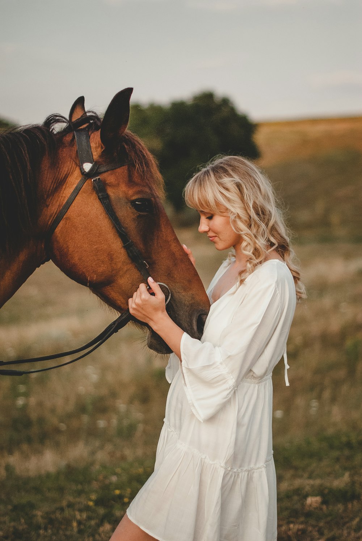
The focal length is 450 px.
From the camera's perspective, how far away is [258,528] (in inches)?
85.3

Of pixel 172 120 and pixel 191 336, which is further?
pixel 172 120

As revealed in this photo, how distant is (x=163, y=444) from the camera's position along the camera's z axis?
2.37 metres

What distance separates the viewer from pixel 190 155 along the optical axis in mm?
31984

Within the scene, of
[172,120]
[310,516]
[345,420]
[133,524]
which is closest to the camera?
[133,524]

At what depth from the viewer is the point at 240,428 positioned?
84.4 inches

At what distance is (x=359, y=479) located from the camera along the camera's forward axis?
162 inches

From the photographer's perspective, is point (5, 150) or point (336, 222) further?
point (336, 222)

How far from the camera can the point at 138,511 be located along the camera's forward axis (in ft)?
7.00

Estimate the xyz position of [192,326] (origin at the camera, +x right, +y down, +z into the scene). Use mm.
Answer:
(60, 289, 2316)

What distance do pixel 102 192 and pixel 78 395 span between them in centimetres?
467

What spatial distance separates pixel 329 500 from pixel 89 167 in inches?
133

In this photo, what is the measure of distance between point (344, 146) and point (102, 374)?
42651 mm

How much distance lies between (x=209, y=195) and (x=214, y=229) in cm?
19

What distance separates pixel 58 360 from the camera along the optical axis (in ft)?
24.5

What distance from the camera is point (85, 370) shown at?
7.19m

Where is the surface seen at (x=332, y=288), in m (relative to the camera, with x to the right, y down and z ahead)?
(3.80, 0.46, 11.33)

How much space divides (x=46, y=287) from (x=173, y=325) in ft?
48.2

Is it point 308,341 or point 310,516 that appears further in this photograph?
point 308,341

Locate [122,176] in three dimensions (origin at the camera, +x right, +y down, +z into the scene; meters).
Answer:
(-0.30, -0.48, 2.32)

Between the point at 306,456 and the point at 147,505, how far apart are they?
297 cm

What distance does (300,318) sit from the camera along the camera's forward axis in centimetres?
901

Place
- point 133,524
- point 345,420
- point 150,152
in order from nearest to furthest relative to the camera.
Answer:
1. point 133,524
2. point 150,152
3. point 345,420
